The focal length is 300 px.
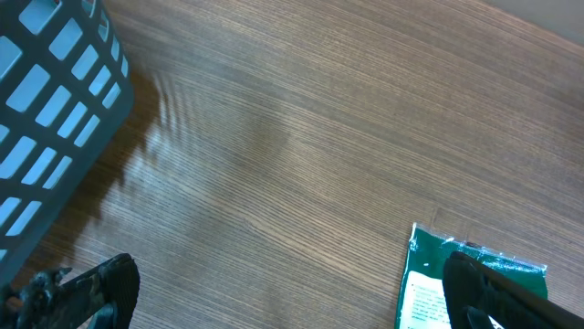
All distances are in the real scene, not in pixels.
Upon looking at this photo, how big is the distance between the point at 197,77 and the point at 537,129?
1.233 ft

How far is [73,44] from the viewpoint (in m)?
0.178

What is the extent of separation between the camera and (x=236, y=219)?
268mm

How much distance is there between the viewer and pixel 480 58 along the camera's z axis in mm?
346

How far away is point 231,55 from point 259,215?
171mm

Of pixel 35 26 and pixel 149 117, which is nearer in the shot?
pixel 35 26

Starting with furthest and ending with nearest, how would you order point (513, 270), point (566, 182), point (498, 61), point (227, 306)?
point (498, 61) > point (566, 182) > point (513, 270) > point (227, 306)

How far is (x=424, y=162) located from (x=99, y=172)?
0.313 metres

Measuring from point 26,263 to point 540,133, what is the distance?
0.515m

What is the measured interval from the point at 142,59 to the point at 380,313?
1.099 feet

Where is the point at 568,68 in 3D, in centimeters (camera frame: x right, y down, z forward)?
(33.4, -11.8, 35.6)

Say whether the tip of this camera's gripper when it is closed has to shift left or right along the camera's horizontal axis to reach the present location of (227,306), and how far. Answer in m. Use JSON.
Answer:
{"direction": "left", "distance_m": 0.053}

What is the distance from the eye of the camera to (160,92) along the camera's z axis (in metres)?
0.294

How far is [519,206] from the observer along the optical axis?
300 mm

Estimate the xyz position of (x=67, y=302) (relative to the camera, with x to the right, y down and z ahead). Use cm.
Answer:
(-5.0, 3.1, 6.5)

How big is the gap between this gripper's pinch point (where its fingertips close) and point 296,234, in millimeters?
177

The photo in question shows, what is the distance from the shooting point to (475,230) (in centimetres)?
28.8

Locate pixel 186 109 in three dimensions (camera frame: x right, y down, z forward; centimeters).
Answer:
(-10.5, -5.5, 29.2)

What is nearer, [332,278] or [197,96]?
[332,278]

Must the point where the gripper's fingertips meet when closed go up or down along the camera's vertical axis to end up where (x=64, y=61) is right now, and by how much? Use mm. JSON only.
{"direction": "up", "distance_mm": 96}

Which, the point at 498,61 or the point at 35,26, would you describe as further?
the point at 498,61

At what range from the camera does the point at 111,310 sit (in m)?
0.080

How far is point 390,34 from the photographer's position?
34.3 cm

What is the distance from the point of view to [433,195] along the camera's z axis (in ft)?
0.963

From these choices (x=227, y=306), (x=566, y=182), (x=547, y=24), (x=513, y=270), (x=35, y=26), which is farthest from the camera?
(x=547, y=24)

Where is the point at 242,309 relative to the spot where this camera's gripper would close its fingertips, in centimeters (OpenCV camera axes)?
(-4.1, 8.7, 15.3)

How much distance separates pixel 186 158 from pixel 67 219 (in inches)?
4.40
